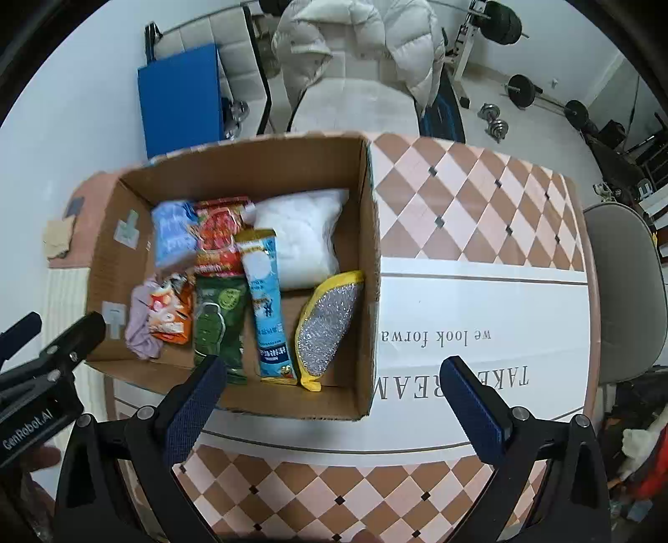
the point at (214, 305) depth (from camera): 10.0 inches
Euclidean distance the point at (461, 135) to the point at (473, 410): 55.1 inches
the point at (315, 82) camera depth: 29.3 inches
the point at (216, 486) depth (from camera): 10.2 inches
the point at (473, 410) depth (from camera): 3.1 inches
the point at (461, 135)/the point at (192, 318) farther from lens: the point at (461, 135)
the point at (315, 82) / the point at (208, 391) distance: 40.5 inches
